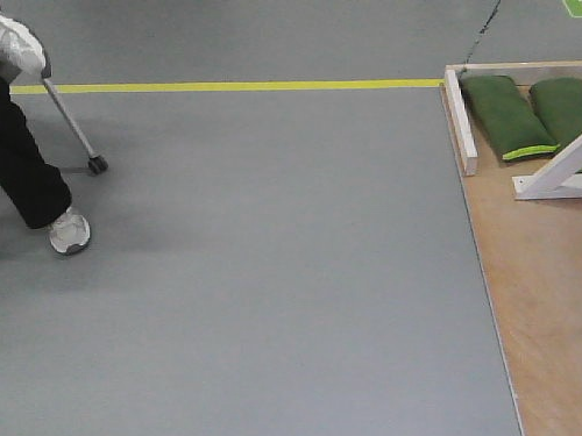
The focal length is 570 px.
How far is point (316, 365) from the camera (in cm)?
147.4
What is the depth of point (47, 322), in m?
1.581
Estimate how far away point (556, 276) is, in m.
1.633
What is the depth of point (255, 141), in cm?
203.8
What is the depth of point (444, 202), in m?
1.839
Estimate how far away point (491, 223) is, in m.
1.751
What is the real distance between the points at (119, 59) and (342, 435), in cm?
202.7
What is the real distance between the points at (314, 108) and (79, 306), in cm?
110.6
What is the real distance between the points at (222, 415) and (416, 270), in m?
0.672
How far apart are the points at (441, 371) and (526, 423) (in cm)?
23.8
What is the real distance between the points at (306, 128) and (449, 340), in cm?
101.1
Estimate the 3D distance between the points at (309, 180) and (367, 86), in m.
0.616
